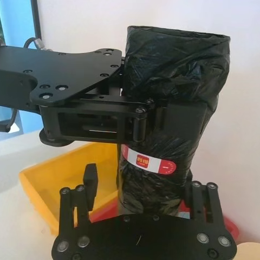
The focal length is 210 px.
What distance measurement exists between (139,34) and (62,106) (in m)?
0.05

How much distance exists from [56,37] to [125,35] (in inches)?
15.58

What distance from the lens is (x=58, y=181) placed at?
1.619 feet

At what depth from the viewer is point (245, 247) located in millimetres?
314

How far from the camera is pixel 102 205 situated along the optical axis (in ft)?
1.22

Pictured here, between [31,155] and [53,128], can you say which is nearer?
[53,128]

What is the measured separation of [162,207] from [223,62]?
10.1 centimetres

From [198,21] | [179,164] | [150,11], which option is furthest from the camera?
[150,11]

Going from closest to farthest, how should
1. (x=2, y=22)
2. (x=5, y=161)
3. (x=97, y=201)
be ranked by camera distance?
1. (x=97, y=201)
2. (x=5, y=161)
3. (x=2, y=22)

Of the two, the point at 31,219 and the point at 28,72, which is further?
the point at 31,219

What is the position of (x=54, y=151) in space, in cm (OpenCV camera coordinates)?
(-21.5, 6.0, 60.6)

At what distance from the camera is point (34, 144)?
0.62m

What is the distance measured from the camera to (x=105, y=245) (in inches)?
3.95

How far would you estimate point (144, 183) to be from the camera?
140mm

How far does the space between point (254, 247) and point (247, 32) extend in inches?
11.97

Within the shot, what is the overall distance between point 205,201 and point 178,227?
40 mm

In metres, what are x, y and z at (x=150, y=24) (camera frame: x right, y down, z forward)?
(0.037, -0.194, 0.390)

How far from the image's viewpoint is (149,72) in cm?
10.6

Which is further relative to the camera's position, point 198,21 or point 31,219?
point 31,219

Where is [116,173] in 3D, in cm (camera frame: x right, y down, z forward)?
(-3.4, 11.1, 54.2)

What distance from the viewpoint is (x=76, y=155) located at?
50.9 cm

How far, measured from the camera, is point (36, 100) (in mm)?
91

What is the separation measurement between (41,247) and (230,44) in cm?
44.4
